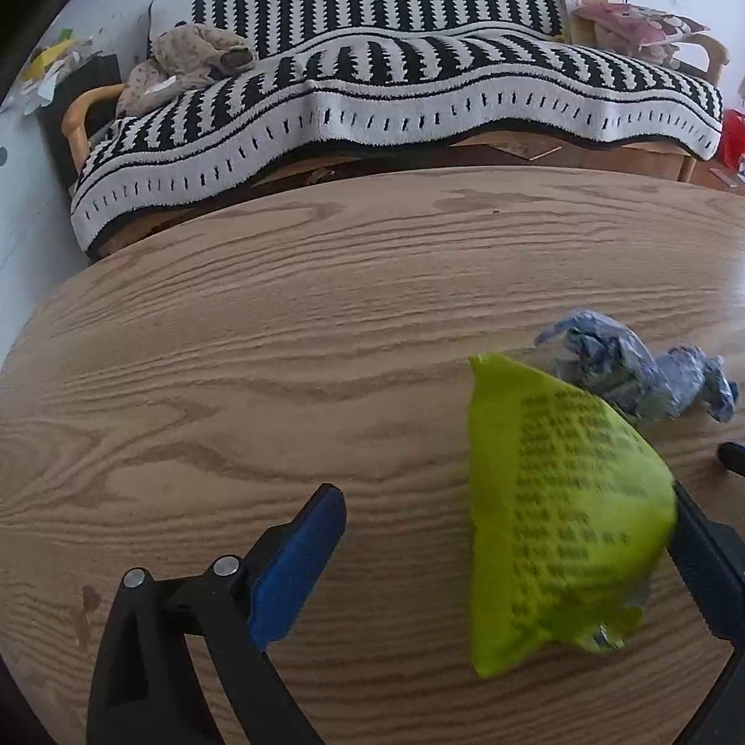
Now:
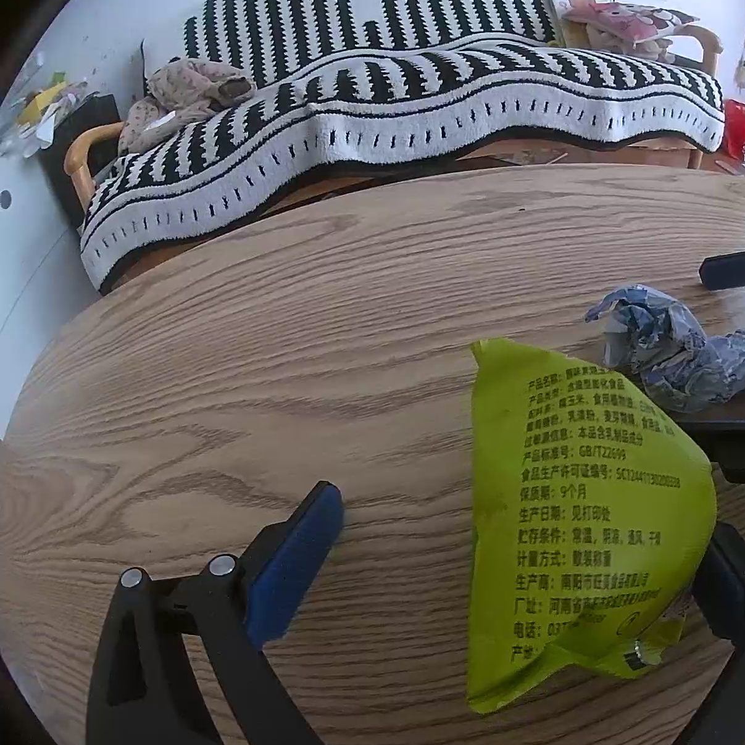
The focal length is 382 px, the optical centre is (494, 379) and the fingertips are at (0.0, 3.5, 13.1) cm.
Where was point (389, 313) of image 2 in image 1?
[362, 304]
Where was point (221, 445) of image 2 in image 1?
[201, 418]
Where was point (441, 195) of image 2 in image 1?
[420, 190]
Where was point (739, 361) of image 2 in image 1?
[686, 381]
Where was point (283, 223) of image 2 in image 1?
[270, 205]
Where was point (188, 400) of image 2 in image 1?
[172, 374]
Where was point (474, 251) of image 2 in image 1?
[448, 250]
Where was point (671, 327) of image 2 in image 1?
[621, 355]
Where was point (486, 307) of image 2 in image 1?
[451, 306]
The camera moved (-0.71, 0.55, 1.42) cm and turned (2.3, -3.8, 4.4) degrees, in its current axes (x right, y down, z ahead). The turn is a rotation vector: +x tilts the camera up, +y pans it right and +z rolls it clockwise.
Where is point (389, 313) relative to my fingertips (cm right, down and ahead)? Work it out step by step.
Match in image 1: (362, 304)
Lens distortion: small
With the camera's turn undone = (362, 304) rotated by (-2.3, 3.8, -4.4) degrees = (386, 330)
Disparity in y = 330 - 313 = 17 px
Pixels from centre = 330 - 379 = -49 px
Depth = (focal length * move down - pixels from centre * move ahead) / disparity = (382 * 0.55 - (-49) * 1.42) / 17 = (210.1 - (-69.58)) / 17 = 279.68 / 17 = 16.5 cm
Right of the camera ~ -4.7 cm
Down from the camera ~ -3.0 cm
From the fingertips = (right, down, depth) - fingertips = (-4.7, -3.0, 16.5) - (0.0, 3.5, 13.1) = (-4.7, -6.5, 3.4) cm
Would the fingertips close on that exact spot? no
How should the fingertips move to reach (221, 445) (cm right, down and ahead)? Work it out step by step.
Match in image 1: (201, 418)
Lens distortion: too large to triangulate
Estimated depth ~ 12.8 cm
Right of the camera ~ -11.4 cm
Down from the camera ~ 2.8 cm
From the fingertips = (right, down, depth) - fingertips = (-11.4, 2.8, 12.8) - (0.0, 3.5, 13.1) = (-11.4, -0.7, -0.3) cm
Would the fingertips close on that exact spot? no
